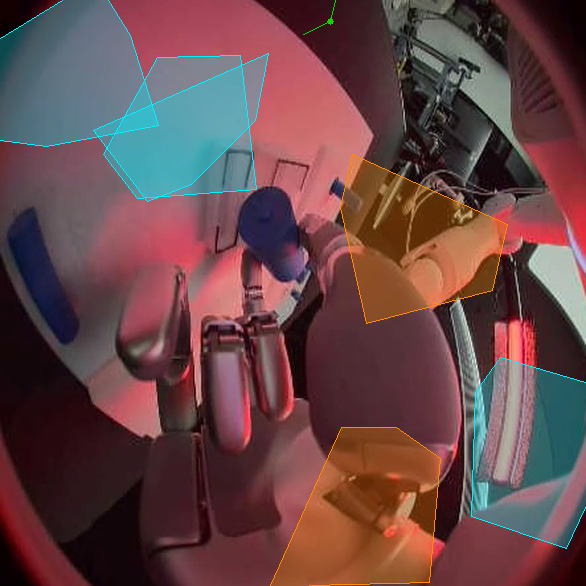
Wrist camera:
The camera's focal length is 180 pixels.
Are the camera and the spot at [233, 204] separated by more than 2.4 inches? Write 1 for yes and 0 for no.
1
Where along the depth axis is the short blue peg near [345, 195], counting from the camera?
Looking through the camera, the short blue peg near [345, 195] is about 8.0 inches away.
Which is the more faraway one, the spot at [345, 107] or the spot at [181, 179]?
Between the spot at [345, 107] and the spot at [181, 179], the object deeper in the scene is the spot at [345, 107].
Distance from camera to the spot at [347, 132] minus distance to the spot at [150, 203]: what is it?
Measured from the camera, the spot at [347, 132] sits behind the spot at [150, 203] by 4.3 inches.
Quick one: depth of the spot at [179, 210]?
The spot at [179, 210] appears at a camera distance of 3.3 inches.
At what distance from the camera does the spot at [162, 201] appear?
Along the camera's viewing axis, the spot at [162, 201] is 2.8 inches out.
